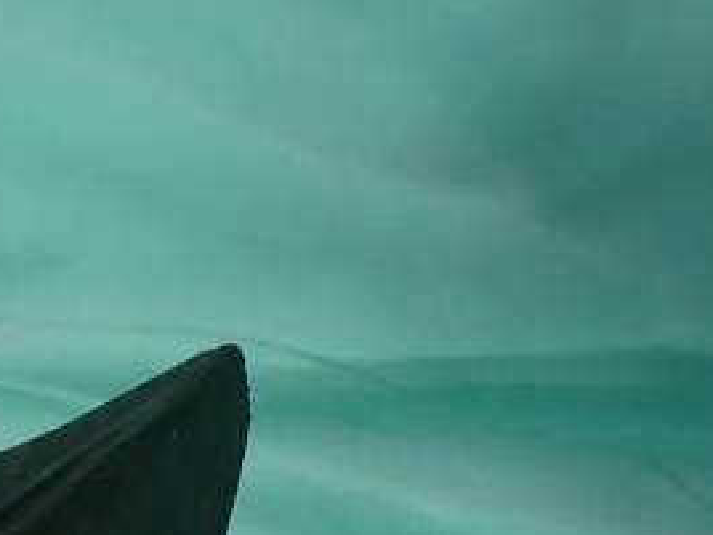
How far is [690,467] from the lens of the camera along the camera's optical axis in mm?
193

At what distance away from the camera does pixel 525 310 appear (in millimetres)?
193

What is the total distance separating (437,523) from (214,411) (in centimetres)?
9.9

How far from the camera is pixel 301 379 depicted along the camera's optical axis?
222 millimetres

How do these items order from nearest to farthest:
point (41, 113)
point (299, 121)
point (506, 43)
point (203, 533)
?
1. point (203, 533)
2. point (506, 43)
3. point (299, 121)
4. point (41, 113)

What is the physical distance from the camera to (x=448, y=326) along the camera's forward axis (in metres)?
0.202

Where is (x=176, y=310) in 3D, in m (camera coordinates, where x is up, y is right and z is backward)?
(-0.009, -0.036, -0.227)

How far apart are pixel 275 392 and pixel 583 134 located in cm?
9.1

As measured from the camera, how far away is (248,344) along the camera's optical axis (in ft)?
0.734

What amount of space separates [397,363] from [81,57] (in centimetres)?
8.3

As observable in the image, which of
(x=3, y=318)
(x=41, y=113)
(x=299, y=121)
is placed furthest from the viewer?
(x=3, y=318)

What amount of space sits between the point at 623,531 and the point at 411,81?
0.325ft

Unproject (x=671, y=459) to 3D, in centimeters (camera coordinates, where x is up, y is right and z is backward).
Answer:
(-3.7, 6.0, -19.4)

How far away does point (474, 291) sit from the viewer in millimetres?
196

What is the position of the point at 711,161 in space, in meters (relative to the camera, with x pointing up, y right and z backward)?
(0.018, 0.058, -0.166)

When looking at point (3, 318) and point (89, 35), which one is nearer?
point (89, 35)

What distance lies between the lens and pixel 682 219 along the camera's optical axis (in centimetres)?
17.2

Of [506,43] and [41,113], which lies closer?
[506,43]

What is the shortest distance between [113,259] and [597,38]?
114 millimetres

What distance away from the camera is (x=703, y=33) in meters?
0.157

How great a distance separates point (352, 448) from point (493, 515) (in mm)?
33

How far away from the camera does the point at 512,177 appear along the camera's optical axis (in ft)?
0.597

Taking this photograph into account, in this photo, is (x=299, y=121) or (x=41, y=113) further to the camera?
(x=41, y=113)
